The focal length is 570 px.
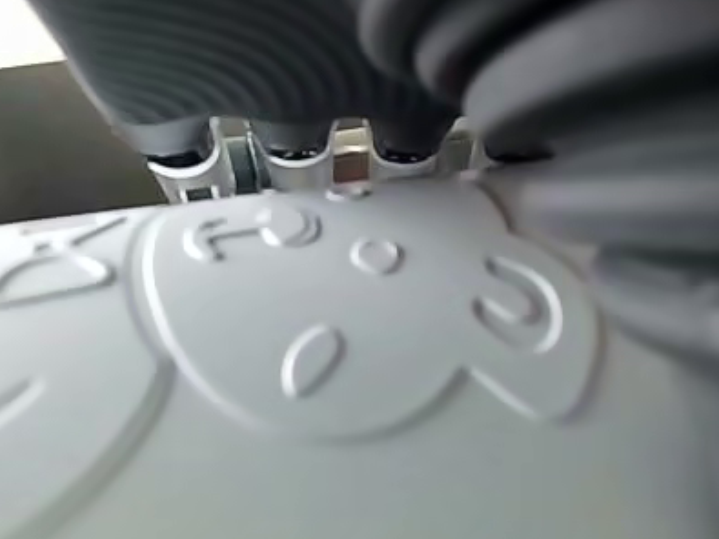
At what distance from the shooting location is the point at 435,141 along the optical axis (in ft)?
0.316

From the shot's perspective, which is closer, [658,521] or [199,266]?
[658,521]

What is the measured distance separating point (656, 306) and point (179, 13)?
65 mm

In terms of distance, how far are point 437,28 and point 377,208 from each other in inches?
1.45

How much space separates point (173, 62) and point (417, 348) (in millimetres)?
49

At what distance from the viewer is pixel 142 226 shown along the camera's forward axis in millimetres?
89

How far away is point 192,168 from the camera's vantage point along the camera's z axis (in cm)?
11.5

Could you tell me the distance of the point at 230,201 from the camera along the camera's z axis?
0.096m

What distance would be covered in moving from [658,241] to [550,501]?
3.2cm

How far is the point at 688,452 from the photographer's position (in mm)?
67

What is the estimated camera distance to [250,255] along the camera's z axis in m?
0.087

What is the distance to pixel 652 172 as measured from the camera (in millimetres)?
57

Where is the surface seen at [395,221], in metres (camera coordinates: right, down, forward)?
(0.006, -0.008, 0.093)

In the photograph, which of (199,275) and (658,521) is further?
(199,275)

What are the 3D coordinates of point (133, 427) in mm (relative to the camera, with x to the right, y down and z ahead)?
(-26, 18, 68)

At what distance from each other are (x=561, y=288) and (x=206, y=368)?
2.01 inches

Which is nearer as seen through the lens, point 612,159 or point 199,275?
point 612,159

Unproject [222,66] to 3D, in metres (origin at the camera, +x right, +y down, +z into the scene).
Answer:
(-0.018, -0.026, 0.077)

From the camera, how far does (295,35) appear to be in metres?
0.071

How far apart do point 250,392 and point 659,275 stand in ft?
0.165

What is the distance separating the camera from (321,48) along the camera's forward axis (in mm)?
73
